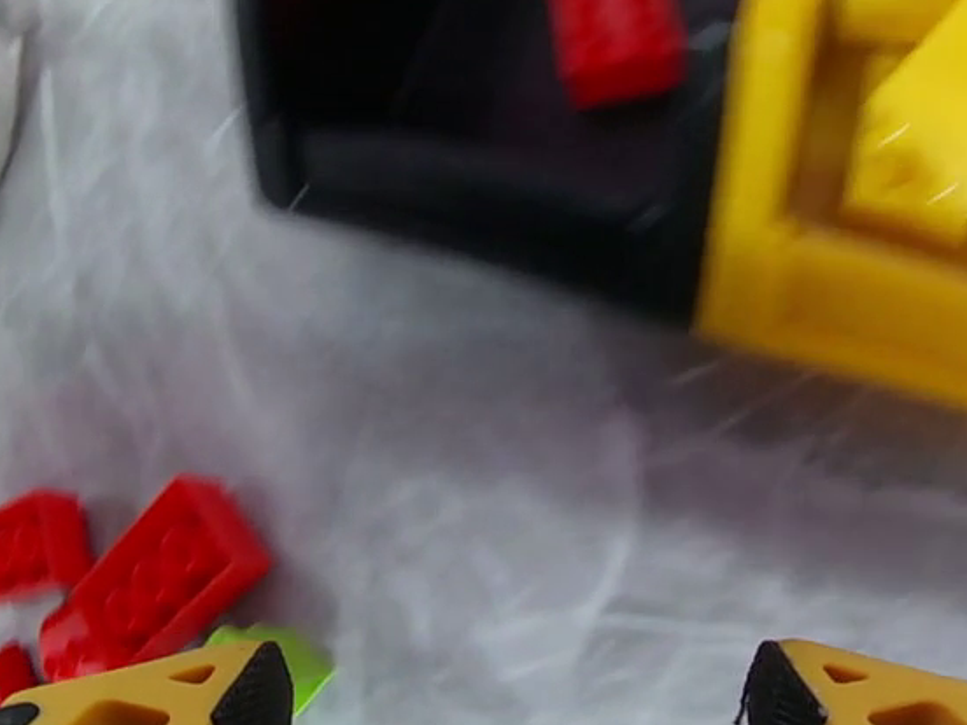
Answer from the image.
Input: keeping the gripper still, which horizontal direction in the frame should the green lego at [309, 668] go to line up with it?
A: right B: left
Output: A
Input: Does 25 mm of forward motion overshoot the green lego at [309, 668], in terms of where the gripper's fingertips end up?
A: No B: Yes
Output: A
